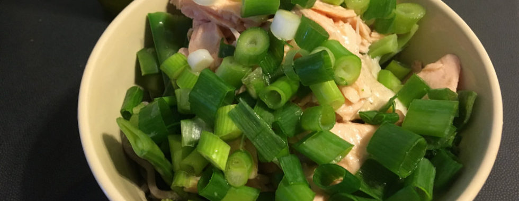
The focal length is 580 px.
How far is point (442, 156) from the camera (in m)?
0.196
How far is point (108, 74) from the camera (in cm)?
21.2
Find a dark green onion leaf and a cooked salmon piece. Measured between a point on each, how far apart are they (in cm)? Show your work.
Dark green onion leaf: pixel (396, 148), depth: about 18.4 cm
Cooked salmon piece: pixel (443, 73), depth: about 21.3 cm
Offset in the image plane: about 3.5 cm
Depth offset = 21.3 - 18.4 = 2.9 cm
Total distance = sqrt(offset in the image plane^2 + depth offset^2) = sqrt(3.5^2 + 2.9^2) = 4.5 cm
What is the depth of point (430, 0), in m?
0.221
